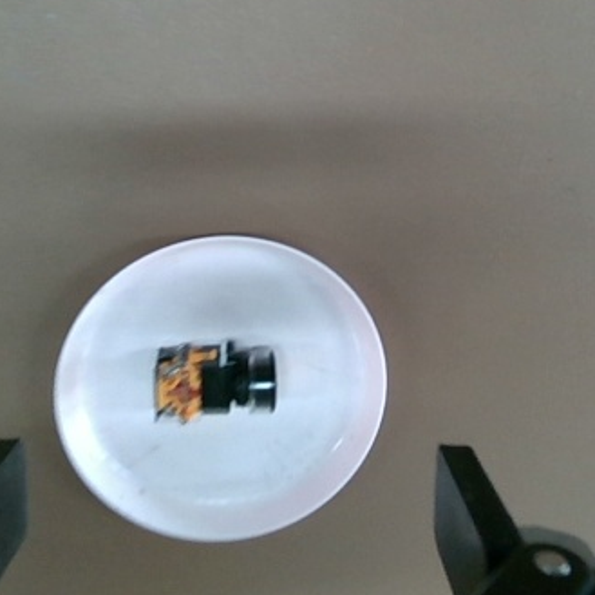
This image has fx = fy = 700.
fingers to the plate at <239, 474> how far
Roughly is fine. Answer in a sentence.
Right now, the plate at <239, 474> is 28 centimeters from the gripper tips.
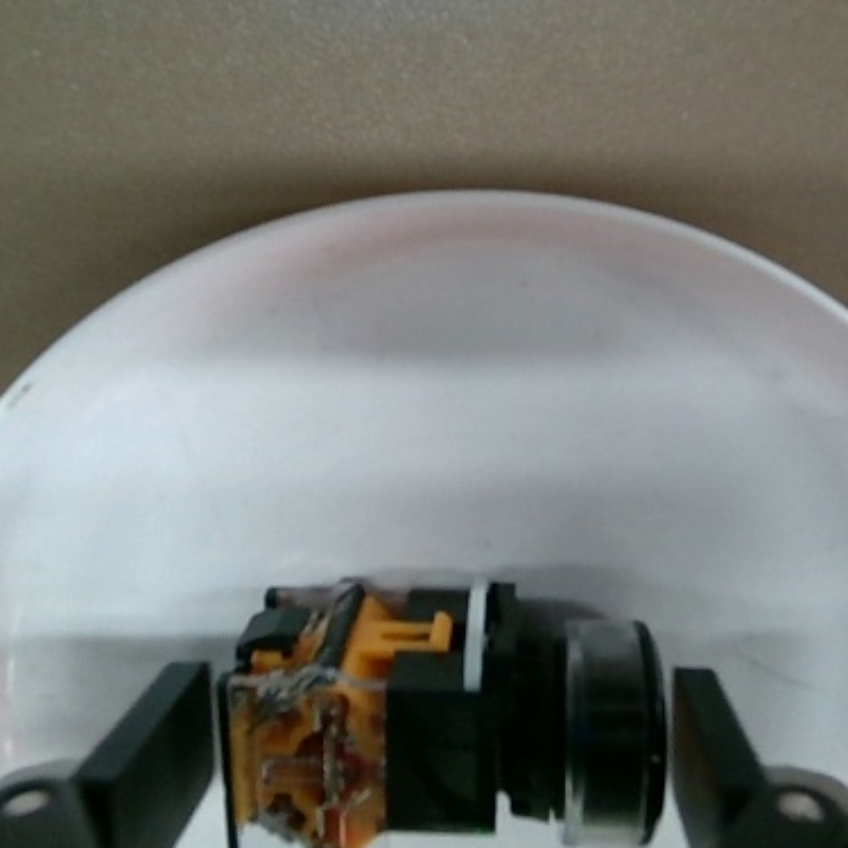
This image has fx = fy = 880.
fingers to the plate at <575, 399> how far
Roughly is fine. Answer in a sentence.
Right now, the plate at <575, 399> is 6 centimeters from the gripper tips.
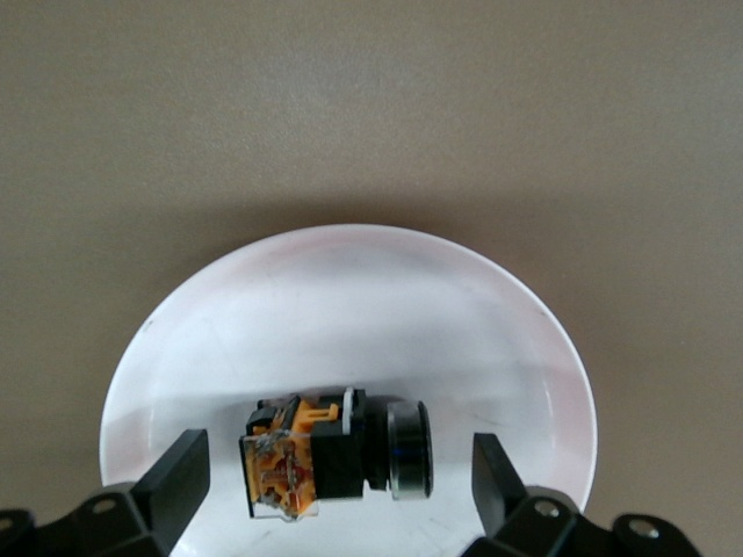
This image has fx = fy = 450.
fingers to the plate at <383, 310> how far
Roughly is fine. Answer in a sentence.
Right now, the plate at <383, 310> is 5 centimeters from the gripper tips.
